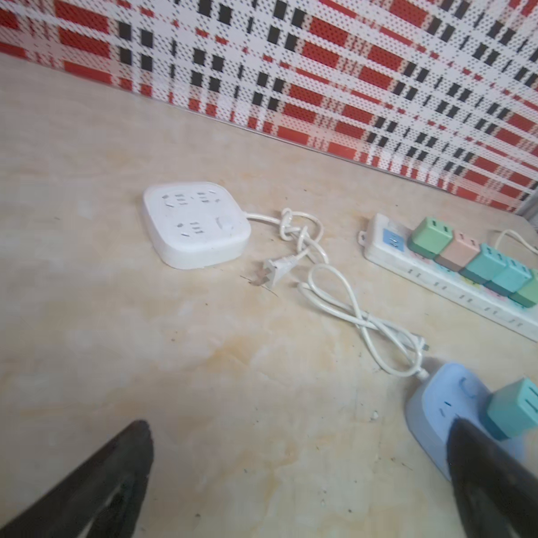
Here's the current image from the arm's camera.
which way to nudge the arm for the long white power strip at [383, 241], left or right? right
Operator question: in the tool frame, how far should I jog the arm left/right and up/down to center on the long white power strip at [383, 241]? 121mm to the right and 75mm down
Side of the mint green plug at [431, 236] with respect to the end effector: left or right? right
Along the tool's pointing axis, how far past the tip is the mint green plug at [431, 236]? approx. 319mm
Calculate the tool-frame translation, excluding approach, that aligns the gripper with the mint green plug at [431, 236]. 182mm to the right and 64mm down
